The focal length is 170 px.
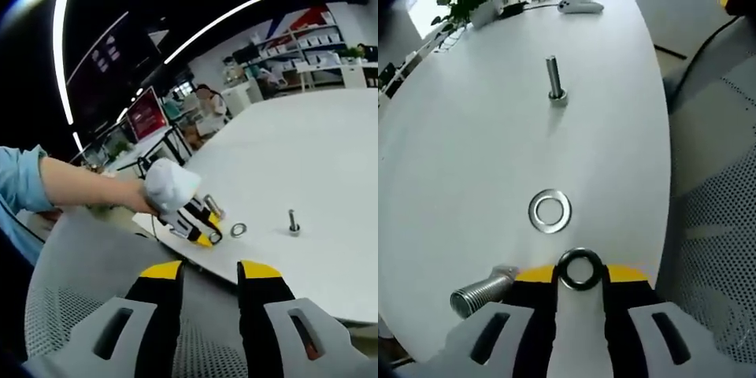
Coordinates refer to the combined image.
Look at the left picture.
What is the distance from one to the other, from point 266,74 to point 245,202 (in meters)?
4.37

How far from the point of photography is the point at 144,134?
0.97 m

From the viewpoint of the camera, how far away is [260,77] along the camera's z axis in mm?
3191

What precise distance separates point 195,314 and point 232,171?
426 mm

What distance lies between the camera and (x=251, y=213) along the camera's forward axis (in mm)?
347

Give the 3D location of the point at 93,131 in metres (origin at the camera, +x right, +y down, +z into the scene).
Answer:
(-2.874, -1.697, 4.217)

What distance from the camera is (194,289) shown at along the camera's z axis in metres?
0.28

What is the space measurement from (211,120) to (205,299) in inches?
96.02

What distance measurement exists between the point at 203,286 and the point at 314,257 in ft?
0.68

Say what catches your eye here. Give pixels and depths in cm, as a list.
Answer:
- silver washer [238, 230]: 33.1 cm

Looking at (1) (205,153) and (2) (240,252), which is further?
(1) (205,153)

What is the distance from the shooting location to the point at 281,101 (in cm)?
85.2

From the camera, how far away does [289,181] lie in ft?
1.14

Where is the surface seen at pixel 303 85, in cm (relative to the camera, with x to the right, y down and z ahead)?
(207.2, -194.9, 209.4)

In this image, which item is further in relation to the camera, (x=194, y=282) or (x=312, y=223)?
(x=194, y=282)

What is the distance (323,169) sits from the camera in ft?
0.98

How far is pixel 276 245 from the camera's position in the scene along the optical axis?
0.25 m
